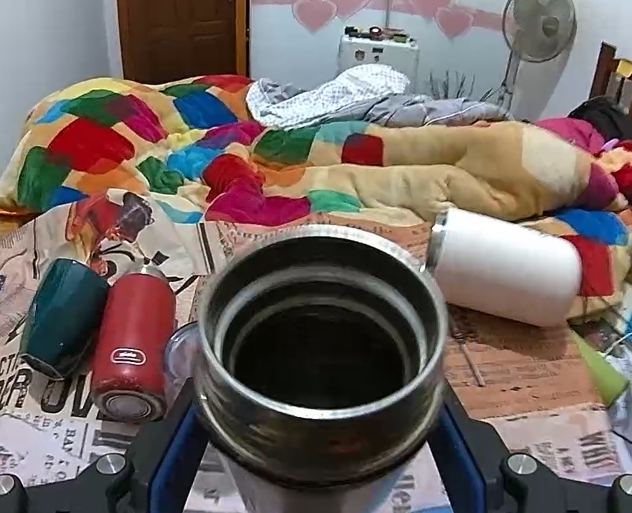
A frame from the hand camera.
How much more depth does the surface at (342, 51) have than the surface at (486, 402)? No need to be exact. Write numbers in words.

One thousand three hundred sixty-eight millimetres

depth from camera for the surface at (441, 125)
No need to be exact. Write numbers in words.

Seven hundred thirty millimetres

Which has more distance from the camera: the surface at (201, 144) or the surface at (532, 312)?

The surface at (201, 144)

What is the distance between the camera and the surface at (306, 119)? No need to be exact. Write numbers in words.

Eight hundred seventy-one millimetres

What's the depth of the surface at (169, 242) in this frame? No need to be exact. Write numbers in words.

Five hundred twenty-six millimetres

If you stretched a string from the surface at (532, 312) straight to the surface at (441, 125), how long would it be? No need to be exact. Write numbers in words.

Five hundred twenty millimetres

